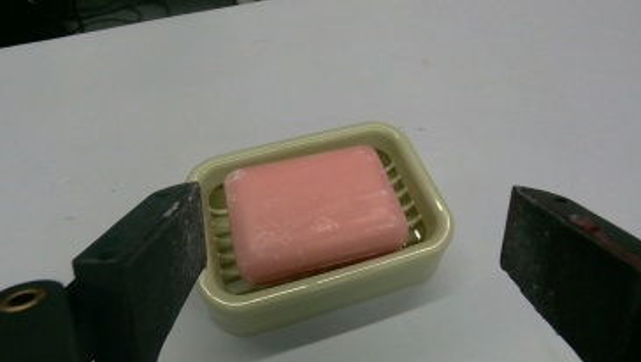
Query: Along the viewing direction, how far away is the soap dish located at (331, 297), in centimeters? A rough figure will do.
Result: Roughly 17 cm from the viewpoint.
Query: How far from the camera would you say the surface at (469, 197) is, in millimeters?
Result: That's 227 mm.
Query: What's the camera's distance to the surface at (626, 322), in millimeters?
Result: The depth is 64 mm.
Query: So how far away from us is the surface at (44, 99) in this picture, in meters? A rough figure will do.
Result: It's roughly 0.26 m from the lens.
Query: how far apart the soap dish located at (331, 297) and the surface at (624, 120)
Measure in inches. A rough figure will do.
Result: Straight line: 10 in.
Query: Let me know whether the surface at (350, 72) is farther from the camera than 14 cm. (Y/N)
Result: Y.
